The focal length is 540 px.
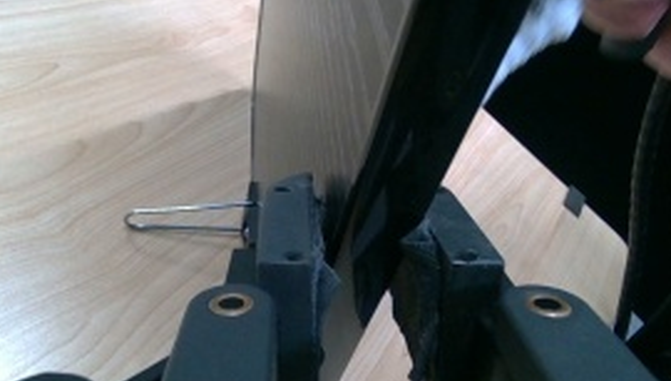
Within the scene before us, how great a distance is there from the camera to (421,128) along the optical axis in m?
0.08

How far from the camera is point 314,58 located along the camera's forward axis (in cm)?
15.1

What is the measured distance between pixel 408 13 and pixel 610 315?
19.35 inches

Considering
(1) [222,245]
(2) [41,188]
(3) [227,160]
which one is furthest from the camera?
(3) [227,160]

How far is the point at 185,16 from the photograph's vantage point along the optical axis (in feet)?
1.45

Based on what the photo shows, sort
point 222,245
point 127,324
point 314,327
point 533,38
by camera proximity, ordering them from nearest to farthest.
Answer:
point 314,327 → point 533,38 → point 127,324 → point 222,245

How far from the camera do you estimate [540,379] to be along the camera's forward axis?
0.06 meters

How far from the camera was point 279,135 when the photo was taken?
0.22 metres

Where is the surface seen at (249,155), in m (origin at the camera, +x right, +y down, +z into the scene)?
(-0.060, -0.024, 0.376)

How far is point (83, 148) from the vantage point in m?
0.31

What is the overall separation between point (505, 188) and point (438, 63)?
0.48m

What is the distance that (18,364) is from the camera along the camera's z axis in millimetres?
221

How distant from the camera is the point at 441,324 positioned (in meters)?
0.08

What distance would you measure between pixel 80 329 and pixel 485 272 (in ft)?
0.73

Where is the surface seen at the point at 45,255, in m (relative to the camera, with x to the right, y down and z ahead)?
(-0.144, 0.032, 0.258)

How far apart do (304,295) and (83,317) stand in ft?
0.68

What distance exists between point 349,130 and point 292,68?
11.5cm

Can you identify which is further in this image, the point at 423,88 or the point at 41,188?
the point at 41,188

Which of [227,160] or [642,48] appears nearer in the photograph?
[642,48]

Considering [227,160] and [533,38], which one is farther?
[227,160]

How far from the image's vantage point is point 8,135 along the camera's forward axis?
28.8 cm

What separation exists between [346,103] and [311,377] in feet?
0.15

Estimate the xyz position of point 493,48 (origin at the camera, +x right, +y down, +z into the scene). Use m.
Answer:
(0.020, -0.018, 0.070)
